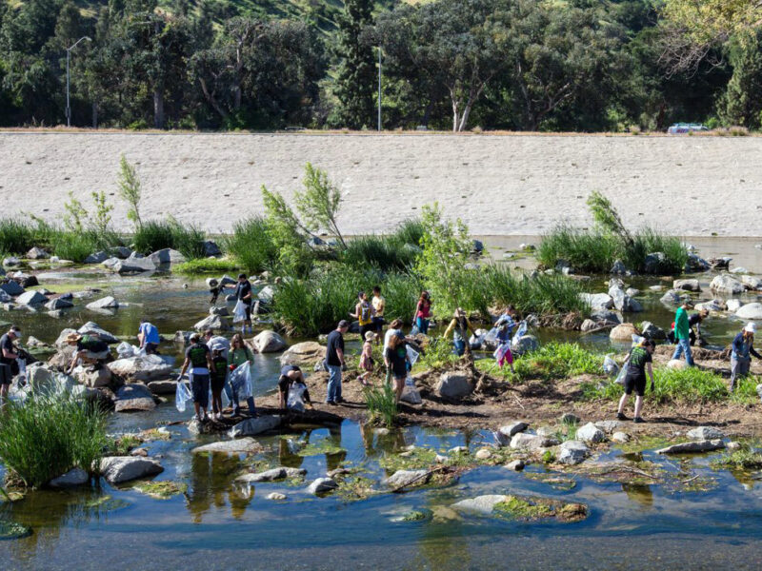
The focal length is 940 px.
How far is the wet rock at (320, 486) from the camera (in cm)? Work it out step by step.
Endpoints: (306, 491), (336, 480)
Real size ≈ 36.9 cm
Size in the image = √((336 − 306)² + (491 − 480)²) = 32 px
Distance = focal length × real size / size in the image = 940 × 36.9 / 32 = 1083.9 cm
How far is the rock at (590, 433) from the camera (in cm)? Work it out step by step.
Endpoints: (575, 433), (605, 433)
Real size ≈ 40.7 cm
Size in the image = 605 − 575 = 30 px
Distance = focal length × real size / size in the image = 940 × 40.7 / 30 = 1275.3 cm
